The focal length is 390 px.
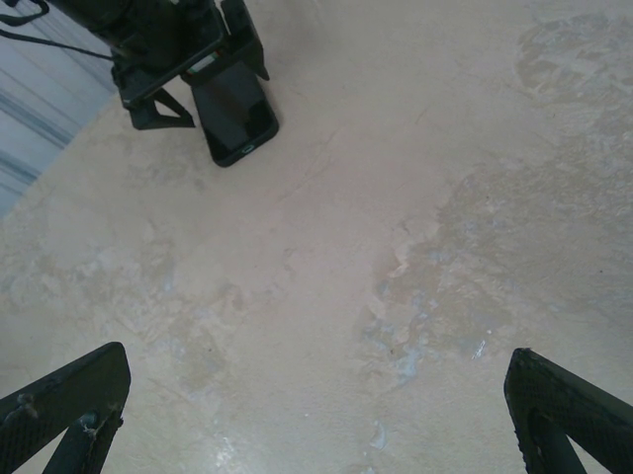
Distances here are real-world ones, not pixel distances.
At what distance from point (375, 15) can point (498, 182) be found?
23.0cm

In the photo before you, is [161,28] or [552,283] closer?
[552,283]

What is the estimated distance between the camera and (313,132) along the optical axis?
1.156ft

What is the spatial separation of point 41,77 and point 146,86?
13.54 inches

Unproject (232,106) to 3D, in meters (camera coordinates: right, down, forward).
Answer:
(-0.084, -0.133, 0.403)

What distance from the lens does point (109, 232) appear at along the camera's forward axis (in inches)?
16.42

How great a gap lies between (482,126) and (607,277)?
0.431 ft

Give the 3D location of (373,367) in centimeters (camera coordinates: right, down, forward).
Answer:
(3.7, 8.4, 24.6)

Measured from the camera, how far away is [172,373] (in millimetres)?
307

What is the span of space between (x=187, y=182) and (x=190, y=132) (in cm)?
6.9

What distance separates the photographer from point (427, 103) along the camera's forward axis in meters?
0.314

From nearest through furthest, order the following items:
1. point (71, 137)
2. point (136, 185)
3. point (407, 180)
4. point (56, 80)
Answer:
point (407, 180) < point (136, 185) < point (56, 80) < point (71, 137)

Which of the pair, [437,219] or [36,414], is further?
[437,219]

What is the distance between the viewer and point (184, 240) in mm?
364

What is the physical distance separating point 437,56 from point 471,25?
0.039 m

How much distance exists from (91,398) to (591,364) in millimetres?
228

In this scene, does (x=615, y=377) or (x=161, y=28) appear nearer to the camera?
(x=615, y=377)

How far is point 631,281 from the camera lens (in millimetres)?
209

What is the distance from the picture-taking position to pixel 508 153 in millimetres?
268

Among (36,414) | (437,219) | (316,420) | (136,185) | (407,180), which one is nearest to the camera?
(36,414)

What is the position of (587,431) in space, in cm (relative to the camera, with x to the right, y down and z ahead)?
(4.7, 3.4, 6.7)

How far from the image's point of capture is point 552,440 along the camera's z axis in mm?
80

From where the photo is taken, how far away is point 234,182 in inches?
14.50
